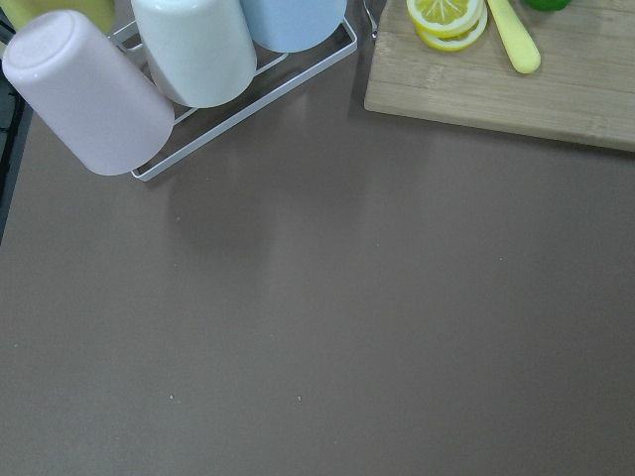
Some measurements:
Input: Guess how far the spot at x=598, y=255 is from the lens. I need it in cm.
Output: 37.0 cm, roughly.
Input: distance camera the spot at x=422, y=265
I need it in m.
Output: 0.384 m or so.
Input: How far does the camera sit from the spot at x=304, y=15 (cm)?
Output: Its depth is about 29.9 cm.
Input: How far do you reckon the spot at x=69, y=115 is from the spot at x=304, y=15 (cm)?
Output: The distance is about 15.8 cm.
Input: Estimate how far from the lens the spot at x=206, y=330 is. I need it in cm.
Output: Estimated at 39.7 cm.
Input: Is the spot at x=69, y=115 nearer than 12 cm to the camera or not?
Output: no
